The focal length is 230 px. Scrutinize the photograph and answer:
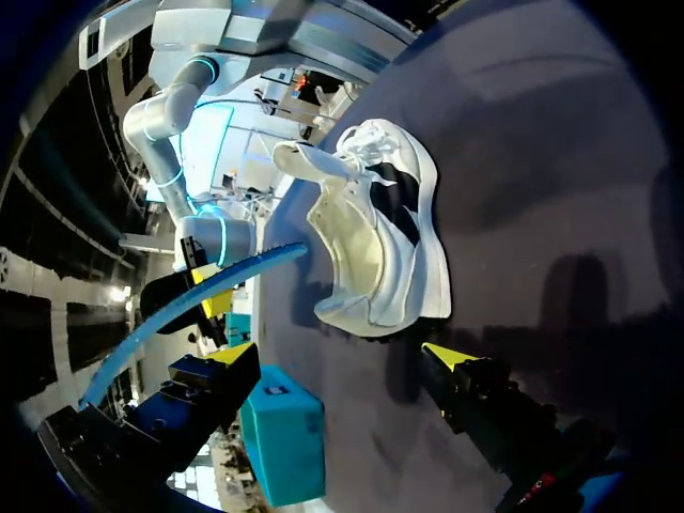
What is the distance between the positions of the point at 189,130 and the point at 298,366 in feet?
7.202

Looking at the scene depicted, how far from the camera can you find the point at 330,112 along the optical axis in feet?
6.612

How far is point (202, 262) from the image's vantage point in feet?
0.763

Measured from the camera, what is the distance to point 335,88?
77.71 inches

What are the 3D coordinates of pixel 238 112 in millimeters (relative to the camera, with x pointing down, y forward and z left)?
(-2280, 2652, 1544)

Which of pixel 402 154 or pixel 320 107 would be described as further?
pixel 320 107

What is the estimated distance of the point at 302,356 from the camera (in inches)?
19.68

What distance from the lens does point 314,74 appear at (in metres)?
1.787

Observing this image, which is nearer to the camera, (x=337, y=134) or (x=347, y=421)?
(x=347, y=421)

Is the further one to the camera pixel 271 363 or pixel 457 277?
pixel 271 363

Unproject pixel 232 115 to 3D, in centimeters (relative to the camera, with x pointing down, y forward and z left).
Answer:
(-140.5, 166.3, 103.4)

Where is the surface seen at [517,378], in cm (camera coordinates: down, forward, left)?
(9.7, 12.5, -14.8)

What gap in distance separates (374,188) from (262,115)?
3.635m

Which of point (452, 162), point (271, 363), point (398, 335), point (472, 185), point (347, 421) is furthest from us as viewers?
point (271, 363)

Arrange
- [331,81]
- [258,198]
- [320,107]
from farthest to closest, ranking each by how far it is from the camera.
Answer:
[258,198]
[320,107]
[331,81]

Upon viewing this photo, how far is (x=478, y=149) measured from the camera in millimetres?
182

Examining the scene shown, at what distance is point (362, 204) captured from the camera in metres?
0.189

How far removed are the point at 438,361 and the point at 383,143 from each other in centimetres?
22.9

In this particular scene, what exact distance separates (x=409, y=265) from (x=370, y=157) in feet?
0.425

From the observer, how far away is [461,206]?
20.3 centimetres

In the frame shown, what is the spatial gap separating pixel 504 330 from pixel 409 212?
14.3 cm

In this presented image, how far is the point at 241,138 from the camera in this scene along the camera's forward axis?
9.486 ft

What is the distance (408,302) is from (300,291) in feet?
1.315
